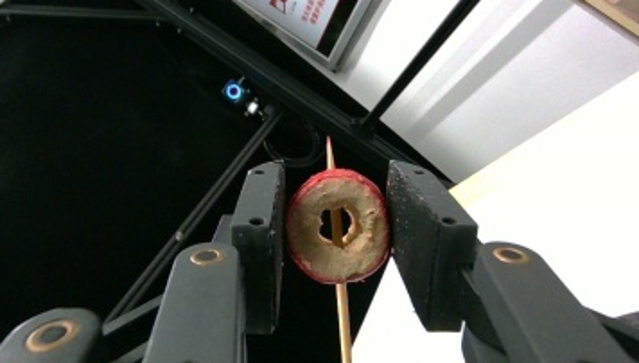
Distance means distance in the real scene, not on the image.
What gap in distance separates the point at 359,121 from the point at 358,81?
269mm

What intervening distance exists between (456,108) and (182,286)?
1.732m

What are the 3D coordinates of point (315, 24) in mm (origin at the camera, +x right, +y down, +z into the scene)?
(-20, -678, 1667)

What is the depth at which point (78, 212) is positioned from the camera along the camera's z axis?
4.042 feet

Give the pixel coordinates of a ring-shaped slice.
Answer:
[340, 227]

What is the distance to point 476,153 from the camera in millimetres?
1752

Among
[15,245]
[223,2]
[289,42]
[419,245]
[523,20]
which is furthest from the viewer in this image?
[289,42]

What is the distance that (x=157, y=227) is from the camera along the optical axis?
51.43 inches

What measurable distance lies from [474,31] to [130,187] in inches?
52.76

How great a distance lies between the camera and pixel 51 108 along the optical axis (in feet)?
4.283

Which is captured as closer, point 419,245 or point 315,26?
point 419,245

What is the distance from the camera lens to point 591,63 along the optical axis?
131.4cm

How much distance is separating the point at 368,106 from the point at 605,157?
158.3 cm

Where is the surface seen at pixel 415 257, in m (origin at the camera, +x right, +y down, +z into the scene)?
(0.021, 0.017, 0.088)

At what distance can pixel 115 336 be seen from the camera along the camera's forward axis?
2.44 inches

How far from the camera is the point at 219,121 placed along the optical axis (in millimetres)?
1544

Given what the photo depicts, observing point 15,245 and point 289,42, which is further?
point 289,42

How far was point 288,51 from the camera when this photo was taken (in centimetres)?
164.5
